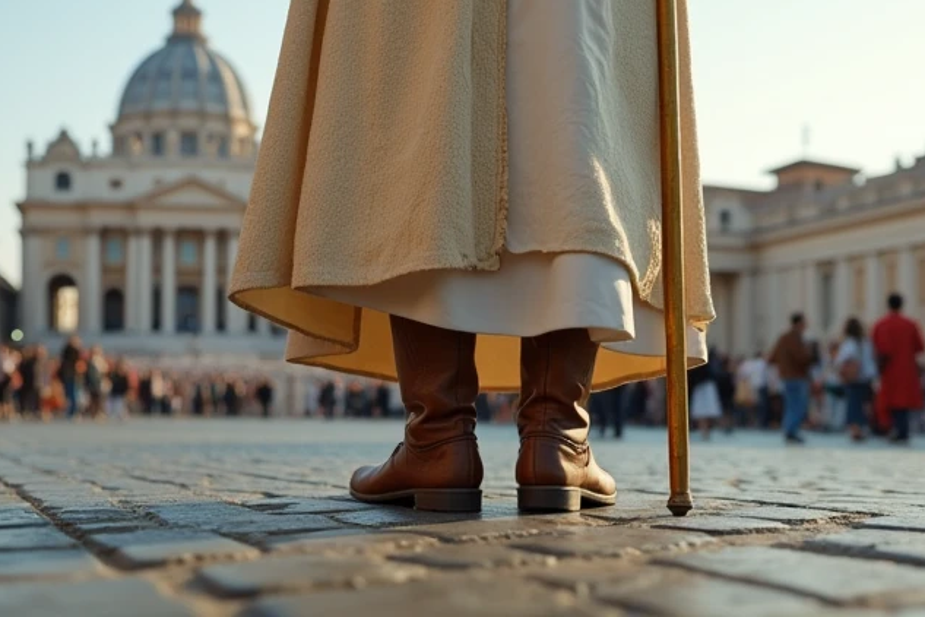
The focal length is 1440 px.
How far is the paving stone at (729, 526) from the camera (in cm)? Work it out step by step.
Opposite edges: (652, 524), (788, 525)
True span ≈ 29.7 cm
Apparent span = sqrt((788 - 652)^2 + (525 - 524)^2) = 136 px
Depth = focal length * true span / apparent span = 1440 * 29.7 / 136 = 314.5 cm
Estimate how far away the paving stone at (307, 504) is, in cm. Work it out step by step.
Opposite edges: (247, 506), (368, 504)
True span ≈ 31.9 cm
Apparent span = sqrt((368 - 247)^2 + (506 - 504)^2) = 121 px
Depth = focal length * true span / apparent span = 1440 * 31.9 / 121 = 379.6 cm
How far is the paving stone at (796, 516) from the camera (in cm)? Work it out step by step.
Opposite edges: (731, 511), (842, 519)
True span ≈ 26.9 cm
Apparent span = sqrt((842 - 731)^2 + (519 - 511)^2) = 111 px
Depth = focal length * true span / apparent span = 1440 * 26.9 / 111 = 349.0 cm
